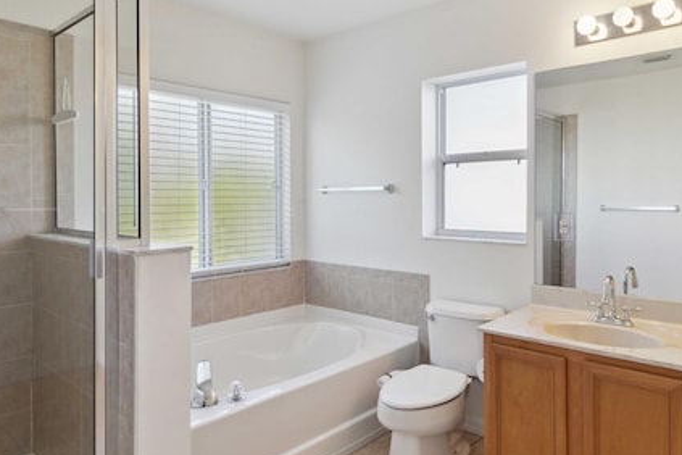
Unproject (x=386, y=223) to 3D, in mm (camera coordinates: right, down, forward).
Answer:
(310, -30, 3154)

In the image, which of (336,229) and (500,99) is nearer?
(500,99)

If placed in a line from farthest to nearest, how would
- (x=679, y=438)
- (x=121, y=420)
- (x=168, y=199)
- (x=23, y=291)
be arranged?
(x=168, y=199), (x=23, y=291), (x=121, y=420), (x=679, y=438)

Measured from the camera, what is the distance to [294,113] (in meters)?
3.57

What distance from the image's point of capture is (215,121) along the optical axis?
3.19 metres

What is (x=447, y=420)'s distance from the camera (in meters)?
2.22

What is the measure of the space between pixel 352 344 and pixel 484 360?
48.0 inches

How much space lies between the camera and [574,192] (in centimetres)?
231

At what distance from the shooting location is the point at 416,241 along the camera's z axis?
299cm

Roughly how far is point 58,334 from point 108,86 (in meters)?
1.14

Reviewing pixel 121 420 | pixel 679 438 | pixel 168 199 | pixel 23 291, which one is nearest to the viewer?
pixel 679 438

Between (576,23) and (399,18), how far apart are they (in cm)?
114

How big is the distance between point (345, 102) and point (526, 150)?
134 centimetres

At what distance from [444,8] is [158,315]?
7.49ft

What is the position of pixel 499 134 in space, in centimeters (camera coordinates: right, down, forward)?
(93, -55, 271)

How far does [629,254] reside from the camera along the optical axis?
7.00 ft

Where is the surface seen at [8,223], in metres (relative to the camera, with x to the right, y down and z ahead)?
(-1.57, -0.02, 2.40)

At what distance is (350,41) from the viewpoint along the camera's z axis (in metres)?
3.27

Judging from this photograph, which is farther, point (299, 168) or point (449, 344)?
point (299, 168)

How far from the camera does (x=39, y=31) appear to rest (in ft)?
7.57

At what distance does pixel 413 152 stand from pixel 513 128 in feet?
2.07

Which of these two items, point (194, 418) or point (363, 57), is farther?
point (363, 57)

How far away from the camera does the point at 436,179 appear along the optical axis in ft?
9.87
